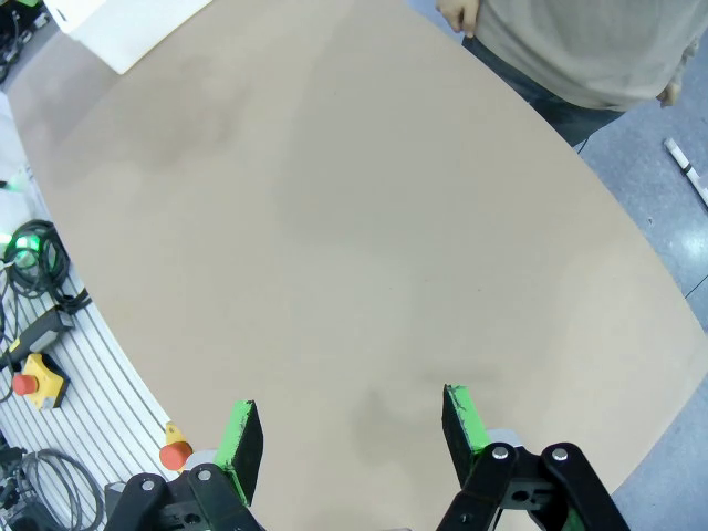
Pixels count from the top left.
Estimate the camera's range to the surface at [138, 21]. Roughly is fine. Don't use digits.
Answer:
Forty-four centimetres
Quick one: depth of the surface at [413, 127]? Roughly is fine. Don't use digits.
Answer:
Forty-six centimetres
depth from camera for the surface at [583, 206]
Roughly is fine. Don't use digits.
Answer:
Forty-three centimetres
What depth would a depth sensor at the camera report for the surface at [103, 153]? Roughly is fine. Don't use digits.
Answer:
Forty-nine centimetres
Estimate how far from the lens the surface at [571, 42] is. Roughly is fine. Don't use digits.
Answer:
Forty-five centimetres
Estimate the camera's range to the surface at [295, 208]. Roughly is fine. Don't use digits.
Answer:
Forty-six centimetres
